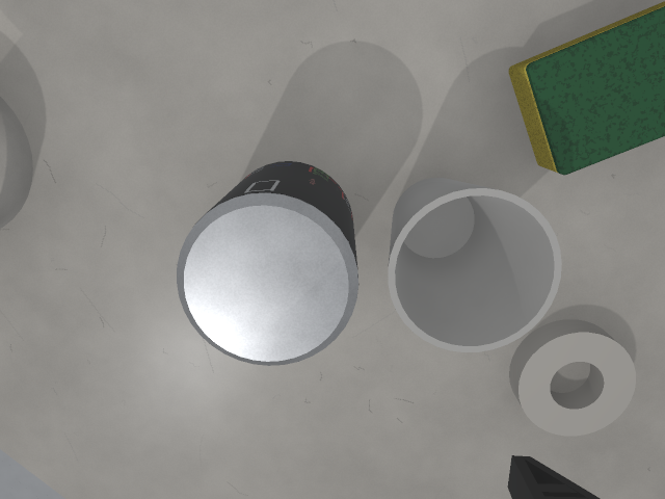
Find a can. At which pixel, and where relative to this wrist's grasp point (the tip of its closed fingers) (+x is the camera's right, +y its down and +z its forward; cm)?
(272, 266), offset (-0.6, -3.8, 10.5)

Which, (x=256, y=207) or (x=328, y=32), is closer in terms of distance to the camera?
(x=256, y=207)

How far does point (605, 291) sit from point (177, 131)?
0.270m

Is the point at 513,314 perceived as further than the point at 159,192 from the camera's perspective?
No

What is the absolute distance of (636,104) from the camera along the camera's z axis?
0.270 metres

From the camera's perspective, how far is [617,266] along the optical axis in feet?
1.087

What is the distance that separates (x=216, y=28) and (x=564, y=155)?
0.635 feet

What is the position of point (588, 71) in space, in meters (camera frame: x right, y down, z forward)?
(0.123, -0.086, 0.267)

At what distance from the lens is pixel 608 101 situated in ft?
0.887

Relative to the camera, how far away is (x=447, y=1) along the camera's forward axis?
29.3 centimetres

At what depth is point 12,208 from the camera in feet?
1.034

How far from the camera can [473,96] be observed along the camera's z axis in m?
0.306

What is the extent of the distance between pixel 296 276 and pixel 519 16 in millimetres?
191

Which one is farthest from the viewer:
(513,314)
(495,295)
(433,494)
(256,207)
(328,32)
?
(433,494)

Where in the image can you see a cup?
(470, 264)

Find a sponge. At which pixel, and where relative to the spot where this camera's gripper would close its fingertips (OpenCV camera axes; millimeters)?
(595,93), offset (145, -120, 155)

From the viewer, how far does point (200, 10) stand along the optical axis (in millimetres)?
296

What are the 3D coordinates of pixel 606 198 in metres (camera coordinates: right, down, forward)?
(0.158, -0.030, 0.320)

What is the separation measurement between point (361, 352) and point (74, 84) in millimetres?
228

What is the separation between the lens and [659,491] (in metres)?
0.374
